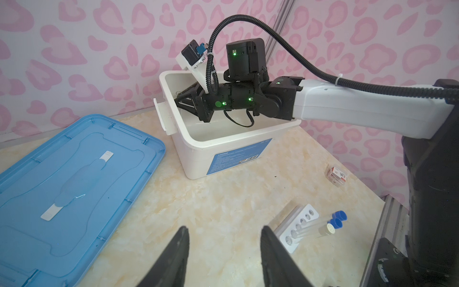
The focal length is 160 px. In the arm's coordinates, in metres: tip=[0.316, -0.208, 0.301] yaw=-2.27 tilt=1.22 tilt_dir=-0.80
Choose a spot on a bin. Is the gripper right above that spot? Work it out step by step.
Bin: pixel (223, 153)
Where the gripper would land: (181, 280)
Gap right in the image: about 0.053 m
Gap up in the image: about 0.208 m
Image right, in the arm's axes = (cos(yaw), sin(yaw)) = (cos(-2.27), sin(-2.27)) = (-0.644, -0.765)
Image up, in the arm's axes = (-sin(yaw), cos(yaw)) = (0.765, -0.644)
Move = gap right * image right + gap up * image up = 0.053 * (-0.644, -0.765) + 0.208 * (0.765, -0.644) = (0.125, -0.174) m
New position = tip + move = (0.316, -0.208) + (0.125, -0.174) = (0.441, -0.382) m
Distance to move = sqrt(0.125^2 + (-0.174)^2) = 0.214 m
Lined up (within 0.02 m)? 0.214 >= 0.02, so no
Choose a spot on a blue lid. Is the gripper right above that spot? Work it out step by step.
Blue lid: pixel (74, 179)
Where the gripper would land: (181, 280)
Gap right in the image: about -0.259 m
Gap up in the image: about 0.160 m
Image right, in the arm's axes = (cos(yaw), sin(yaw)) = (cos(-2.27), sin(-2.27)) = (-0.644, -0.765)
Image up, in the arm's axes = (-sin(yaw), cos(yaw)) = (0.765, -0.644)
Move = gap right * image right + gap up * image up = -0.259 * (-0.644, -0.765) + 0.160 * (0.765, -0.644) = (0.289, 0.095) m
New position = tip + move = (0.316, -0.208) + (0.289, 0.095) = (0.605, -0.113) m
Distance to move = sqrt(0.289^2 + 0.095^2) = 0.304 m
Lined up (within 0.02 m)? 0.304 >= 0.02, so no
